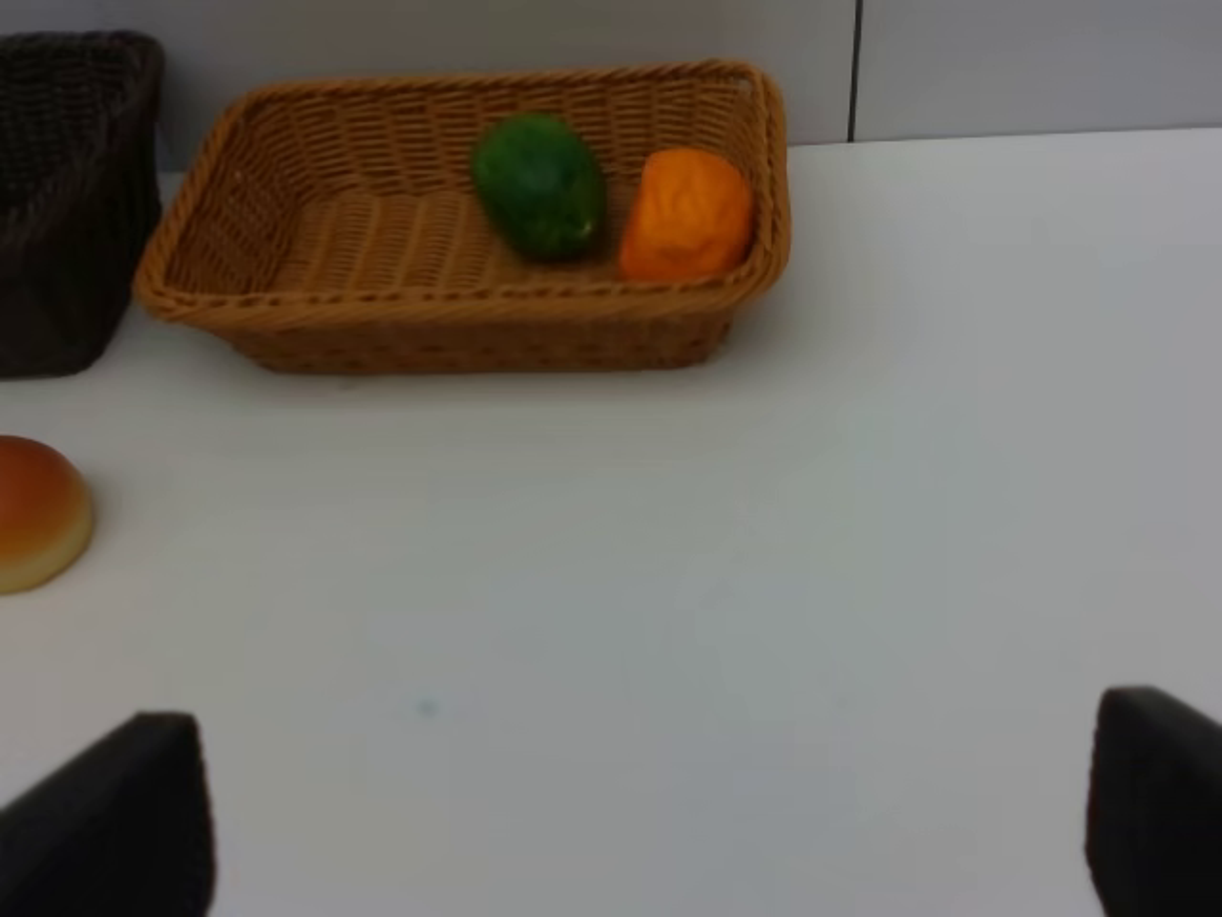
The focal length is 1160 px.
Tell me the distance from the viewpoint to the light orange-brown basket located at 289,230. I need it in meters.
0.665 meters

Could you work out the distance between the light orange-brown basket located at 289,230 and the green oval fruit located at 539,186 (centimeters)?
16.0 centimeters

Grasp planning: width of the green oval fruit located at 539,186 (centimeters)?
6.5 centimeters

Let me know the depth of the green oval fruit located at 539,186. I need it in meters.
0.599 meters

